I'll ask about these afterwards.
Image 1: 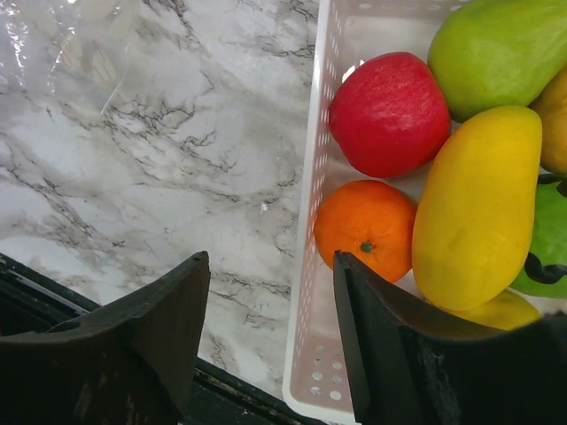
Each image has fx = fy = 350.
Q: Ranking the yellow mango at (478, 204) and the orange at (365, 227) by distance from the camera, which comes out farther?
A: The orange.
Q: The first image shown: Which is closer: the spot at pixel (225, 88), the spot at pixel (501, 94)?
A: The spot at pixel (501, 94) is the nearer one.
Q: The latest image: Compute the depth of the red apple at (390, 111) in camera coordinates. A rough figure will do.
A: Roughly 20 centimeters from the viewpoint.
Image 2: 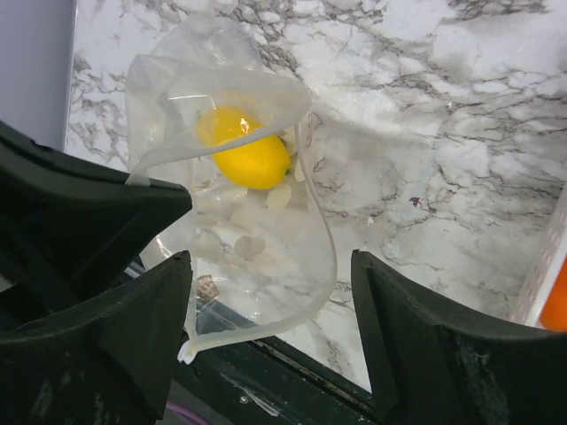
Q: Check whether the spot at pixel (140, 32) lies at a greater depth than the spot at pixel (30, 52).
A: No.
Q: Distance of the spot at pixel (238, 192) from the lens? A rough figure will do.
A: Its depth is about 40 centimeters.
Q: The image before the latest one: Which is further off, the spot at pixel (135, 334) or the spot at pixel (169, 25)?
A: The spot at pixel (169, 25) is further.
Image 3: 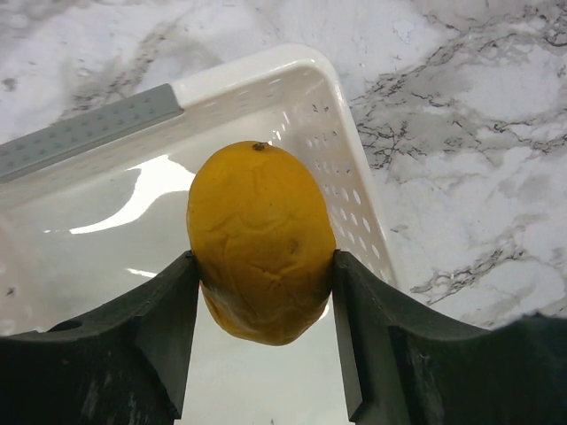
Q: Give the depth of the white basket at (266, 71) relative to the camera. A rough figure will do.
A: Depth: 14 centimeters.
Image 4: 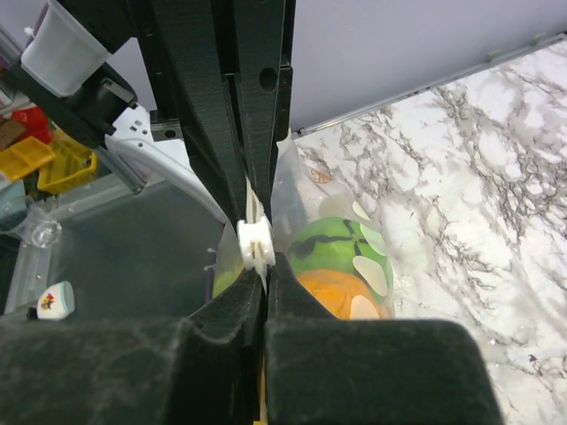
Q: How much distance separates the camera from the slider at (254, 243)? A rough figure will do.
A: Its depth is about 12 centimeters.
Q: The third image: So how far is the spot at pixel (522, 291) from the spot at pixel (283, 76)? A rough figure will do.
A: ~26 centimeters
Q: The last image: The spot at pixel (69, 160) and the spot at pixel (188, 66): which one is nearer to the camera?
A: The spot at pixel (188, 66) is the nearer one.
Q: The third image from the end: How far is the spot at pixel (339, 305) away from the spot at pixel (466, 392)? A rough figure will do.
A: ~32 centimeters
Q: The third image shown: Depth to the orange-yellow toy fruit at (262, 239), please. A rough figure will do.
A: About 12 centimeters from the camera.
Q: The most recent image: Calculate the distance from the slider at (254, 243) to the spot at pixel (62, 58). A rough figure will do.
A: 34 centimeters or so.
